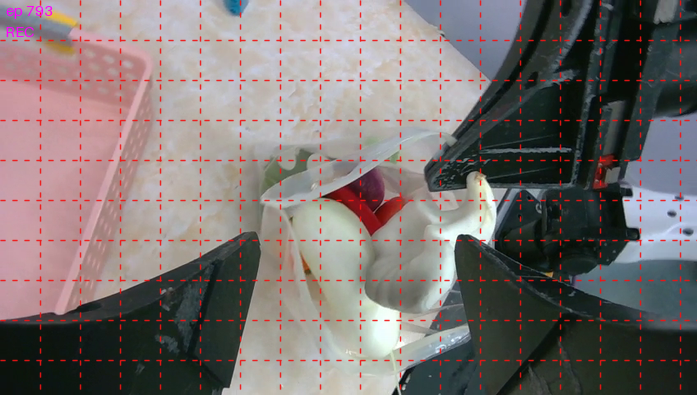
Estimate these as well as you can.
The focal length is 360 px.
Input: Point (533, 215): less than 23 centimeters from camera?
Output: no
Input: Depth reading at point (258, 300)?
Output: 34.4 centimeters
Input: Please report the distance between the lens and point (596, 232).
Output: 33.5 centimeters
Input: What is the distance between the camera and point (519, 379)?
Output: 8.9 centimeters
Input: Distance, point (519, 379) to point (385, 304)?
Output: 12.9 centimeters
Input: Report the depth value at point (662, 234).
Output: 32.2 centimeters
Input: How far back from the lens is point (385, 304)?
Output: 21.5 centimeters
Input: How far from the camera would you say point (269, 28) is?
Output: 47.1 centimeters
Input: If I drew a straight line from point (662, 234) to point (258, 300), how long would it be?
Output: 38.3 centimeters
